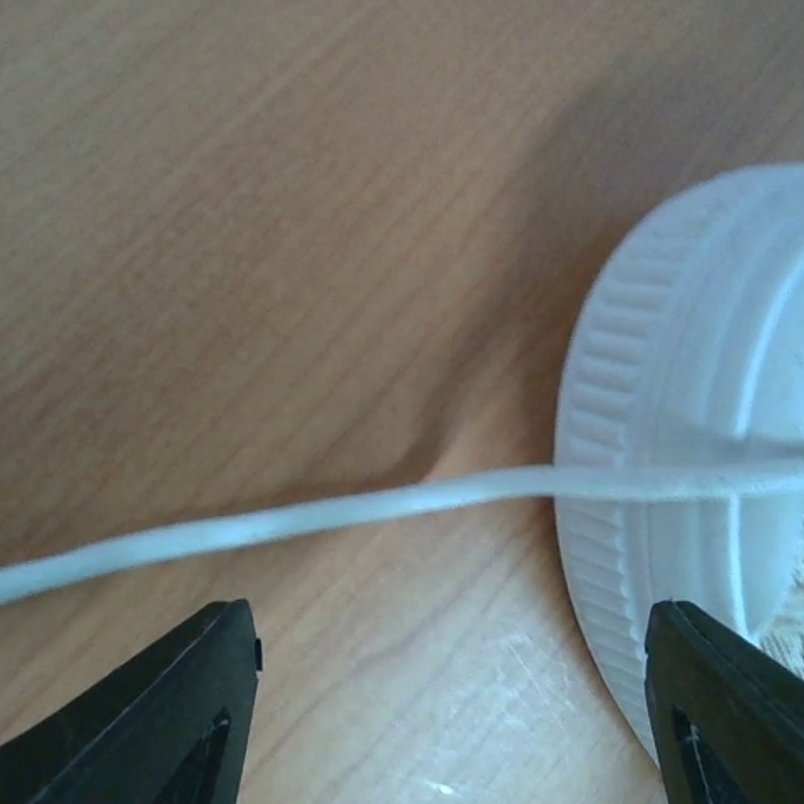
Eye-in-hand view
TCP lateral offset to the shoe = 5 cm to the right
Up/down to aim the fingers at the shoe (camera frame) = up
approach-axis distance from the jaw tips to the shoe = 3 cm
